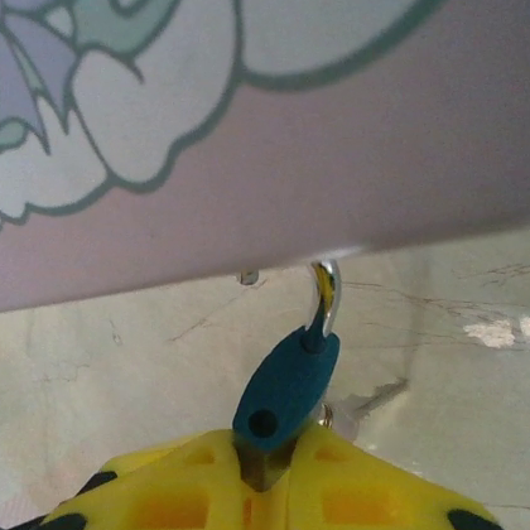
where's the padlock at [287, 393] from the tool tip, lateral vertical and depth
right: 0.004 meters / up: 0.013 meters / forward: 0.003 meters
